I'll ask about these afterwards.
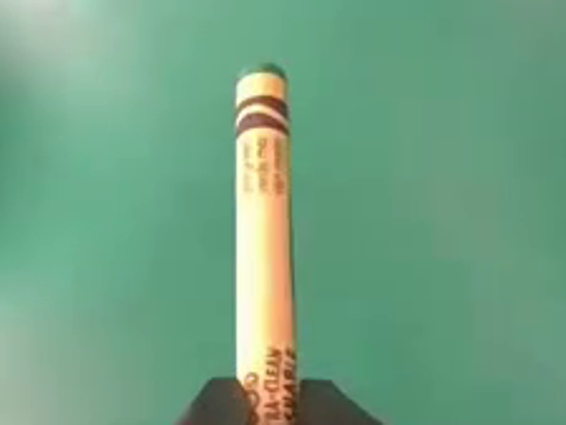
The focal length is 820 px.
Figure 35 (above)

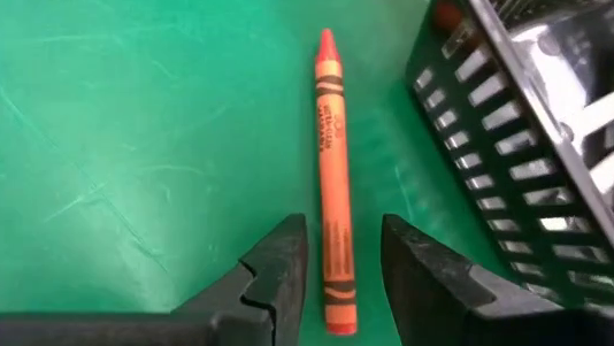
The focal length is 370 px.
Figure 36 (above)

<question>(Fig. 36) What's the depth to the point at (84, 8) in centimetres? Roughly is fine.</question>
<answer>That's 11 centimetres.</answer>
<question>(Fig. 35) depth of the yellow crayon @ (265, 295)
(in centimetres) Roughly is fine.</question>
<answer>I'd estimate 10 centimetres.</answer>
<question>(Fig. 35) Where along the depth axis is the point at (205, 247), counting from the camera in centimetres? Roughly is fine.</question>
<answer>25 centimetres from the camera.</answer>
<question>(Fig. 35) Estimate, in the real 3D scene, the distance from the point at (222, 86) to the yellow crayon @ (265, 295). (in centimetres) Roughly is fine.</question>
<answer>Best guess: 18 centimetres.</answer>
